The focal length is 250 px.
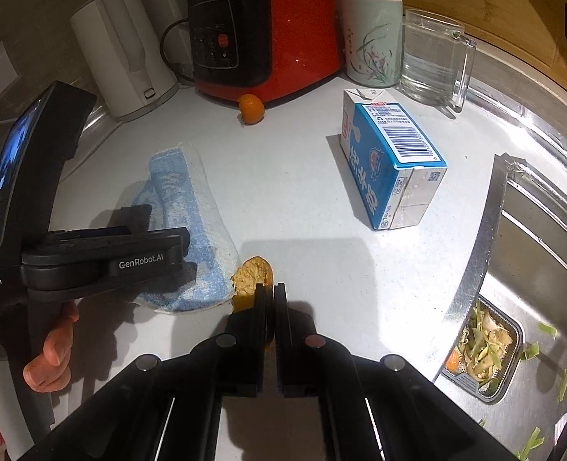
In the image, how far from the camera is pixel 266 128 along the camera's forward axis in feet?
0.91

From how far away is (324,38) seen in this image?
26.9 cm

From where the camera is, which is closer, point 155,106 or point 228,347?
point 228,347

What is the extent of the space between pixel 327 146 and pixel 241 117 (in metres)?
0.13

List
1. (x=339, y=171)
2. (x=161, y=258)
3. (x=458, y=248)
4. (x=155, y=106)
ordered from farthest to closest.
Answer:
(x=155, y=106), (x=339, y=171), (x=458, y=248), (x=161, y=258)

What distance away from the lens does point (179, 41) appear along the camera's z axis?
33.4 cm

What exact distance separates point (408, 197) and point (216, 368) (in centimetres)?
14.7

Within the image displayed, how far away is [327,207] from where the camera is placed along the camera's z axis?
204mm

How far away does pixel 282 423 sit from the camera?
0.12 meters

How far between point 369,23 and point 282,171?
0.23 meters

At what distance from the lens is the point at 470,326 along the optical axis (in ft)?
0.99

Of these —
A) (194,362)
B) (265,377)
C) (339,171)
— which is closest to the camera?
(194,362)

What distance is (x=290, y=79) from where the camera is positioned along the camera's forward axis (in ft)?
0.91

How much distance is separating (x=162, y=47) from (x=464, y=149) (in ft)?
1.59

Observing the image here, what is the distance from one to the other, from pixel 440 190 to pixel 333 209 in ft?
0.34

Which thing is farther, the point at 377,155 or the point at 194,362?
the point at 377,155

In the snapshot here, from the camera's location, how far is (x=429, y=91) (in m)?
0.27

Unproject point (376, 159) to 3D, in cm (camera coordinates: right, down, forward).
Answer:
(6.2, -4.7, 15.5)

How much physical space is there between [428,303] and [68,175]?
1.715 ft

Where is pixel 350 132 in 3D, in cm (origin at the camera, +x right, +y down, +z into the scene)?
(5.7, -8.2, 19.8)

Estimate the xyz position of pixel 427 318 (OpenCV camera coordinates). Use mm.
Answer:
(97, 59, 144)

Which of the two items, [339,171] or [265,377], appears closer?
[265,377]

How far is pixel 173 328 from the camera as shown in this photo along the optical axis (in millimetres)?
163
